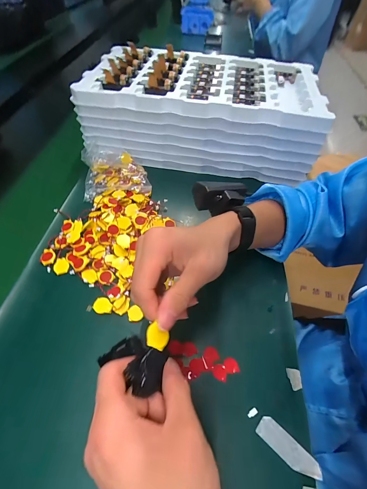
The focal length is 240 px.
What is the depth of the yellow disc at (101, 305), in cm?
30.1
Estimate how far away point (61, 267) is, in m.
0.329
